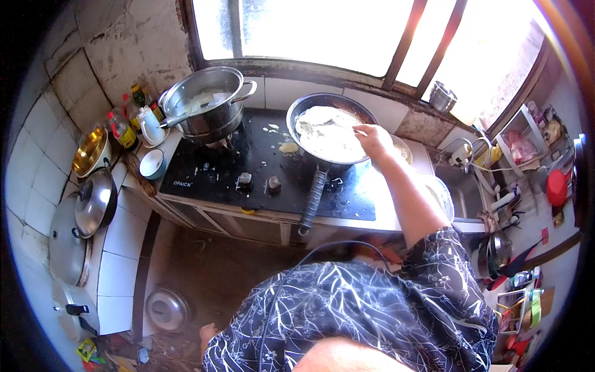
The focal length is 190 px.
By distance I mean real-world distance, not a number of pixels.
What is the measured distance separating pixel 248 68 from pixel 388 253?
3.593 feet

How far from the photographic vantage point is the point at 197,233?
3.720ft

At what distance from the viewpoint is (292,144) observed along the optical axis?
650mm

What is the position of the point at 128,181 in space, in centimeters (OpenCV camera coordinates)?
(-83.0, -1.1, 66.5)

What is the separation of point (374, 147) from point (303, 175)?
279 mm

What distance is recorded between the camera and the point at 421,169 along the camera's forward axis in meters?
0.772

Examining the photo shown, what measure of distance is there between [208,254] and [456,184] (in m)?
1.776

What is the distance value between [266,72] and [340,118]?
0.371m

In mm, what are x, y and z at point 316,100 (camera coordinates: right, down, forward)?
(69, -298, 631)

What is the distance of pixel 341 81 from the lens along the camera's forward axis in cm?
69.4

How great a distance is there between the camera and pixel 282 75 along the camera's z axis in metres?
0.700

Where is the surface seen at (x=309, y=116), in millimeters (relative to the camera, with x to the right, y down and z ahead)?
(43, -225, 609)

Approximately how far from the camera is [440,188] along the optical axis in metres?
0.704

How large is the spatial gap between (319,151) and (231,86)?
0.342m

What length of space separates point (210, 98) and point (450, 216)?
1034mm

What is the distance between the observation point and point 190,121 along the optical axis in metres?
0.481

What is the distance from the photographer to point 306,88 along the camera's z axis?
0.741 m

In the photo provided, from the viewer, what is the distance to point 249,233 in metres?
1.096
